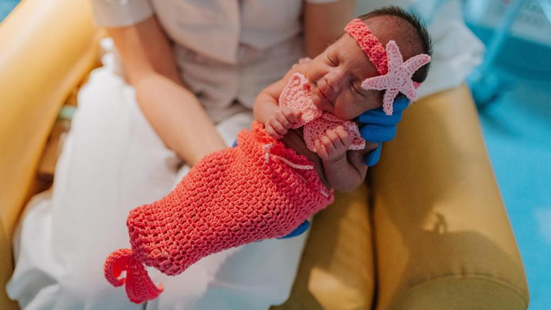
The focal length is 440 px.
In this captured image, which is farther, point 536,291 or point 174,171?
point 536,291

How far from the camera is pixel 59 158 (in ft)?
2.76

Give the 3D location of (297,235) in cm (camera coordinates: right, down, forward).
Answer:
(4, 14, 75)

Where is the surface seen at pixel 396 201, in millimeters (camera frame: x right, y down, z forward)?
(233, 90, 842)

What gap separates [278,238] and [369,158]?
0.22 m

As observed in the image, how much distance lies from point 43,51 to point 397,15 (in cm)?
68

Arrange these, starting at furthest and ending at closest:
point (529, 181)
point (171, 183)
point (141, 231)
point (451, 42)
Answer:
point (529, 181), point (451, 42), point (171, 183), point (141, 231)

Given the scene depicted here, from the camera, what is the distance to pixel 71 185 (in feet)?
2.54

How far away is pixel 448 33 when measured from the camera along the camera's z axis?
3.33 ft

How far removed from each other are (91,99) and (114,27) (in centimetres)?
15

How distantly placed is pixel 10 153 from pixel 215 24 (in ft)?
1.43

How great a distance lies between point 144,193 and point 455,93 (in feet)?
2.21

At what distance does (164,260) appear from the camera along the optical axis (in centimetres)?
61

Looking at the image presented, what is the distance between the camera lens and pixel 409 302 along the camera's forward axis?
0.71m

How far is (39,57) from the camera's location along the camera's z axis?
84cm

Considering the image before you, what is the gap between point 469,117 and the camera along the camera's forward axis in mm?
907

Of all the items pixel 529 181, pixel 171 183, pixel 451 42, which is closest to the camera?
pixel 171 183

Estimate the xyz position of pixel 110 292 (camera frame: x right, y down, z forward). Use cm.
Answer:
(-27, 22, 71)

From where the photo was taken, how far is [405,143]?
0.89m

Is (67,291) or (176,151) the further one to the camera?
(176,151)

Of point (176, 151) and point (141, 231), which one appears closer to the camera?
point (141, 231)

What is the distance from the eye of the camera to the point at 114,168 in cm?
79

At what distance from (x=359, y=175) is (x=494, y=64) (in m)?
1.31
